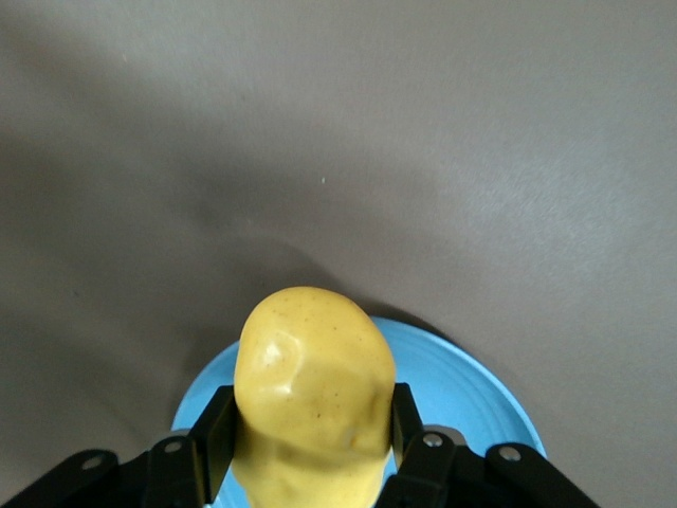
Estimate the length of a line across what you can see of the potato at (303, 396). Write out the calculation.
Physical span ≈ 5.2 cm
Opposite edges: (235, 396), (391, 398)
Span in pixels = √((391 − 235)² + (398 − 396)²) = 156 px
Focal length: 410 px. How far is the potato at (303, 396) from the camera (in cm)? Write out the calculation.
Distance from the camera = focal length × physical span / span in pixels = 410 × 5.2 / 156 = 13.7 cm
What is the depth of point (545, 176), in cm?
18.9
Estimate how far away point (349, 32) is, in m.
0.191
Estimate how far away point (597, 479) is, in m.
0.209
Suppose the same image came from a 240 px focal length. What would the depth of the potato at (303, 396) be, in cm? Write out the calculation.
Distance from the camera = focal length × physical span / span in pixels = 240 × 5.2 / 156 = 8.0 cm
